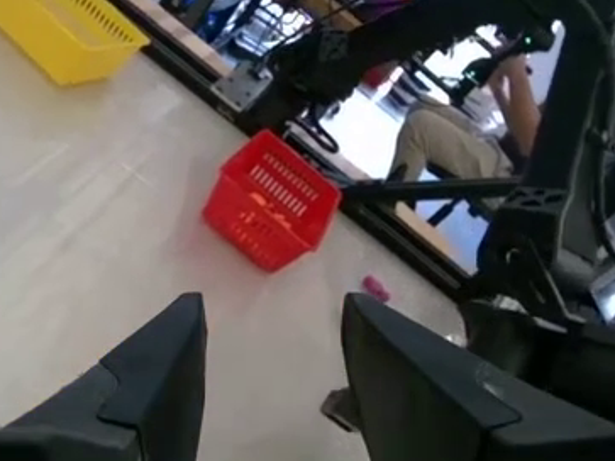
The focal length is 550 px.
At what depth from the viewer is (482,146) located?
219.5 cm

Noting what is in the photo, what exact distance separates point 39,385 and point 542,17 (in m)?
0.499

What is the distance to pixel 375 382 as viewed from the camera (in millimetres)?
92

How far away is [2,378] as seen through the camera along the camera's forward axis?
0.972 ft

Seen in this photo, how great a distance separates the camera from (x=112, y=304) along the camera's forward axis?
38.9 cm

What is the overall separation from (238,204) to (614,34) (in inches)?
13.32

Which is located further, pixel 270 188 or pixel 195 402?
pixel 270 188

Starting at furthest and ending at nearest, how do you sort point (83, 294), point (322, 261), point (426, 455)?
1. point (322, 261)
2. point (83, 294)
3. point (426, 455)

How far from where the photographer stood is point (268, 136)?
24.05 inches

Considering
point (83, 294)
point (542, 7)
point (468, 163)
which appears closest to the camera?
point (83, 294)

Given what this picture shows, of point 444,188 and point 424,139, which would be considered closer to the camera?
point 444,188

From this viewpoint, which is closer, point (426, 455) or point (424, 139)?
point (426, 455)

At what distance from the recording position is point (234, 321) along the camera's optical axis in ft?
1.530

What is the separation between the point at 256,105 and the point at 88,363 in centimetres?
44.3

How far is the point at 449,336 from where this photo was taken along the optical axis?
718mm

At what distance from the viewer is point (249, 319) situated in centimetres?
48.2

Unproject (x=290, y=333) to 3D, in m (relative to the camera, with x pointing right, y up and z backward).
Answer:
(-0.017, -0.094, -0.508)

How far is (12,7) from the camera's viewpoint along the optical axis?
47.6 centimetres

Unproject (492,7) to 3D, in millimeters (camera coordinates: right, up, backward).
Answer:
(169, 208, -540)

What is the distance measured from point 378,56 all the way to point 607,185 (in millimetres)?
300

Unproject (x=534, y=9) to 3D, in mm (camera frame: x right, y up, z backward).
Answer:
(197, 195, -513)

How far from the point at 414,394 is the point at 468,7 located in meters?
0.550

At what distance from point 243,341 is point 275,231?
10.8cm
